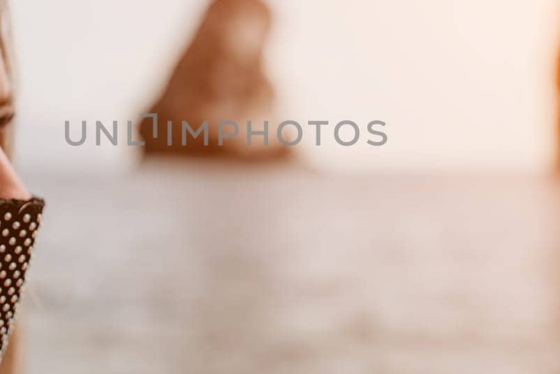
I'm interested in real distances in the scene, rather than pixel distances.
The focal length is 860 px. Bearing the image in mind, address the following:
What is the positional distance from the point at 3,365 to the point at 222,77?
56.3 m

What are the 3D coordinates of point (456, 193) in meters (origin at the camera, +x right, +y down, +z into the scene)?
(8.86, 0.30, 44.27)

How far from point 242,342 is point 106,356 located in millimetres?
1562

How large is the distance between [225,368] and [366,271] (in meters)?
7.52

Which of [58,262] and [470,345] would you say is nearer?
[470,345]

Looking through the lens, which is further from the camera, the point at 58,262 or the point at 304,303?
the point at 58,262

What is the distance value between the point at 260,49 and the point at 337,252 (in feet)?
146

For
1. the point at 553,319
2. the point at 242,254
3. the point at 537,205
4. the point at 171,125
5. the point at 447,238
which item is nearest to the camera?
the point at 553,319

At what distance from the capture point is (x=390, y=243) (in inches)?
766

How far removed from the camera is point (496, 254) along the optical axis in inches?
650

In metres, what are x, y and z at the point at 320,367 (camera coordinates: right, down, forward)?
(0.32, 1.47, 7.20)

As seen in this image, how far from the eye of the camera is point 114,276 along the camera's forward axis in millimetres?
12295

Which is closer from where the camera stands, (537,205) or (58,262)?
(58,262)

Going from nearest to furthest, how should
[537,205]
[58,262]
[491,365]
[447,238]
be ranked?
[491,365], [58,262], [447,238], [537,205]

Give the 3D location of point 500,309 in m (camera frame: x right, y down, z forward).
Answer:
(2.57, 1.42, 10.41)

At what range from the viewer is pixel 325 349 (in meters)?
7.93

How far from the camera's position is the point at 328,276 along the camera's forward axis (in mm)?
13600

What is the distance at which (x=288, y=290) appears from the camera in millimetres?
12148

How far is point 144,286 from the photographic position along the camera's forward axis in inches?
457

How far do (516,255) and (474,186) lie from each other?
35022 mm

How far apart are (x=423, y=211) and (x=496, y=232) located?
1097 cm

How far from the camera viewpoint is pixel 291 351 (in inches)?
304

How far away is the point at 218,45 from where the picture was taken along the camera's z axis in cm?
5876
